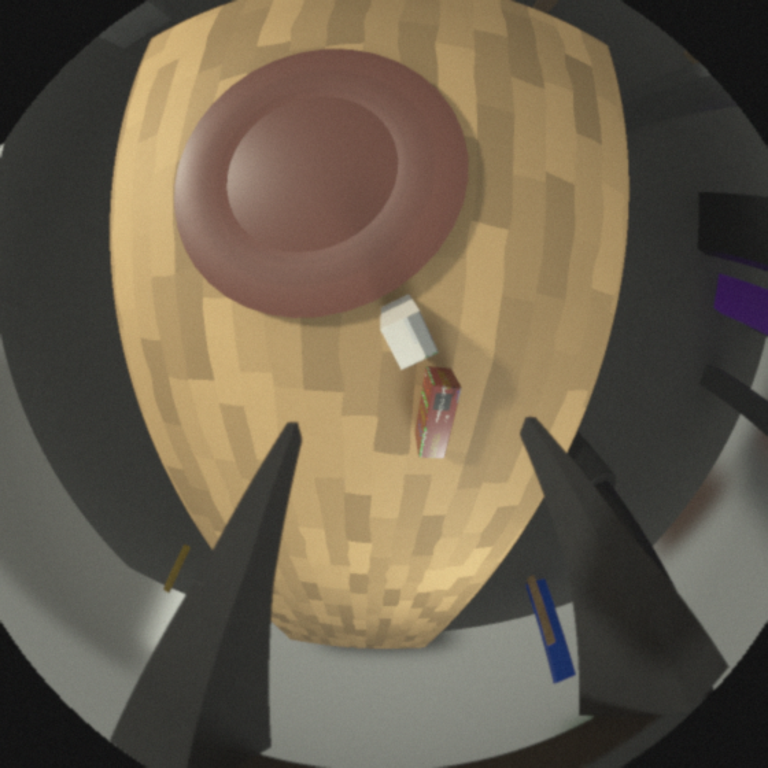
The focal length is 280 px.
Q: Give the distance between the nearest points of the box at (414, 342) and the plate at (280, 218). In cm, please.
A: 0.9
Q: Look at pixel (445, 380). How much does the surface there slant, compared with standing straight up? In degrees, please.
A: 2
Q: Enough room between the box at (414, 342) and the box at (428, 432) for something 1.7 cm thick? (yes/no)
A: yes
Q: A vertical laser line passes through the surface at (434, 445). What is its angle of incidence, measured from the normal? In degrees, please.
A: 0
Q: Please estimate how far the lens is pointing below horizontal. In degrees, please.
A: 64
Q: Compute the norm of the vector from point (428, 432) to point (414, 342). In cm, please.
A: 9.7
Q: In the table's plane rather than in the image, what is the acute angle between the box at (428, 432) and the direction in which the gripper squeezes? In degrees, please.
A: 85
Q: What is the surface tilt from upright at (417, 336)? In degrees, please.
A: 90
